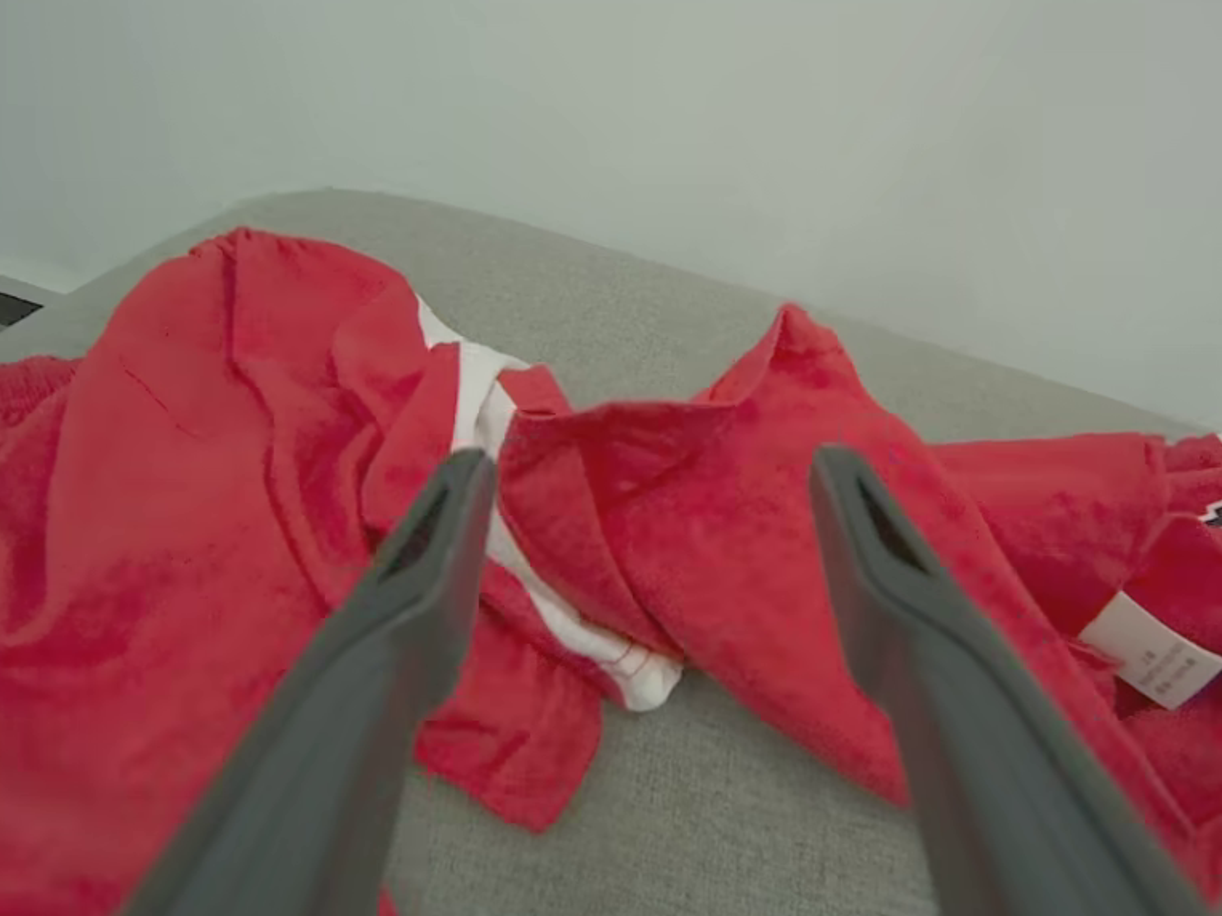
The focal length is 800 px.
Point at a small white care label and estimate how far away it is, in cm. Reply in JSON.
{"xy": [1169, 668], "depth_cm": 20.8}
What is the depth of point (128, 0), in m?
0.610
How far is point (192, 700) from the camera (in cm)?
15.8
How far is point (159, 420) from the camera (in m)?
0.209
